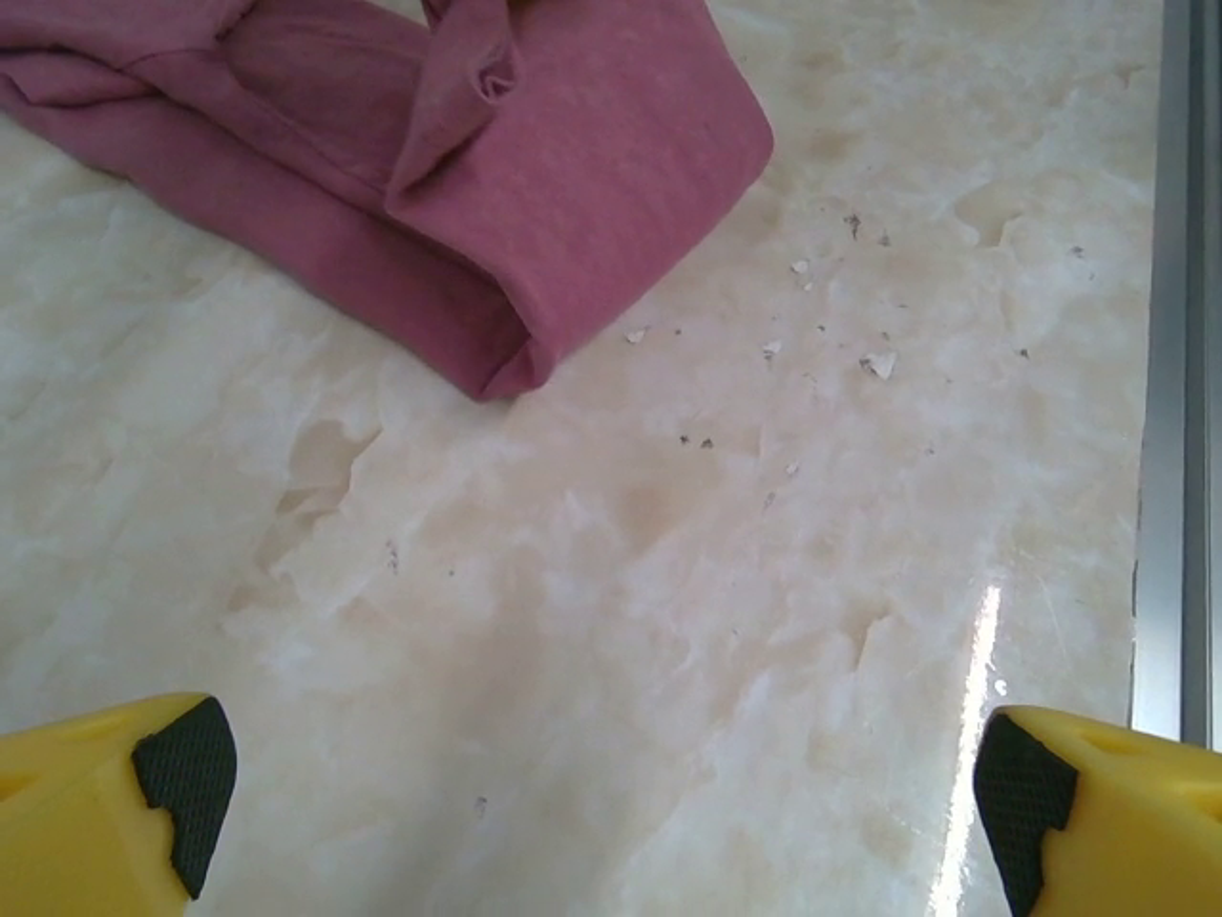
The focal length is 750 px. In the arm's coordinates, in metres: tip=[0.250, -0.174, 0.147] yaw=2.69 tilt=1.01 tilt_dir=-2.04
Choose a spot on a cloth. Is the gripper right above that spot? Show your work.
Cloth: pixel (482, 180)
Going straight down, the gripper lands at: (590, 844)
Gap right in the picture ≈ -0.036 m
Gap up in the picture ≈ 0.179 m
Picture right, in the arm's axes = (cos(yaw), sin(yaw)) = (cos(2.69), sin(2.69)) = (-0.900, 0.436)
Picture up, in the arm's axes = (-sin(yaw), cos(yaw)) = (-0.436, -0.900)
Move = gap right × picture right + gap up × picture up = -0.036 × (-0.900, 0.436) + 0.179 × (-0.436, -0.900) = (-0.046, -0.177) m
New position = tip + move = (0.250, -0.174) + (-0.046, -0.177) = (0.204, -0.351) m
Length of the move = √((-0.046)² + (-0.177)²) = 0.183 m
Lined up (within 0.02 m)? 0.183 ≥ 0.02, so no
